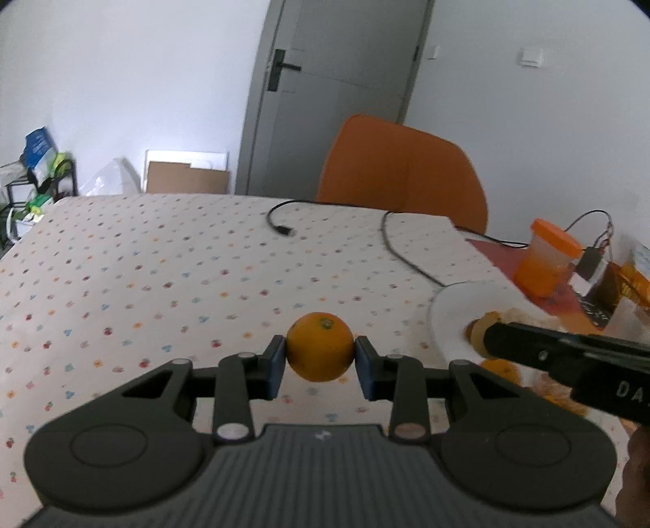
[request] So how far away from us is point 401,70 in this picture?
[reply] approximately 141.0cm
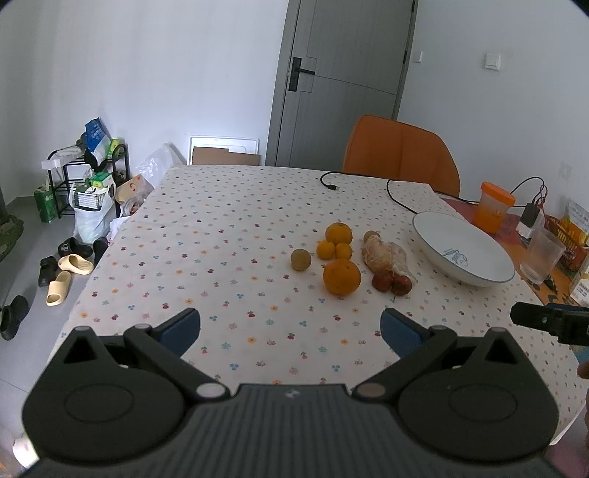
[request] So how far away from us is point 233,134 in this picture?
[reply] approximately 169.4cm
